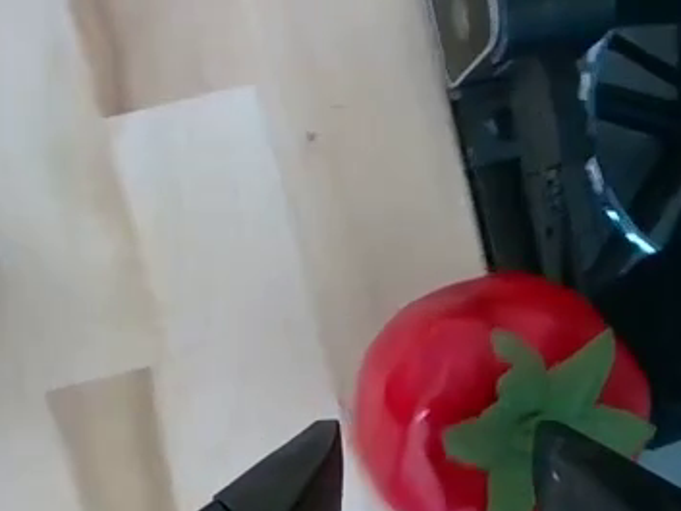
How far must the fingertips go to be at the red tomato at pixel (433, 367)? 2.0 cm
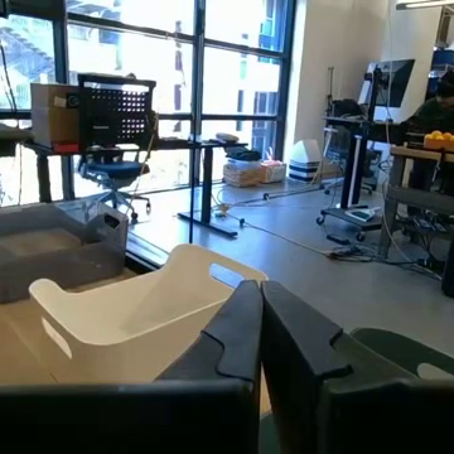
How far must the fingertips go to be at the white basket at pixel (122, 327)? 36.7 cm
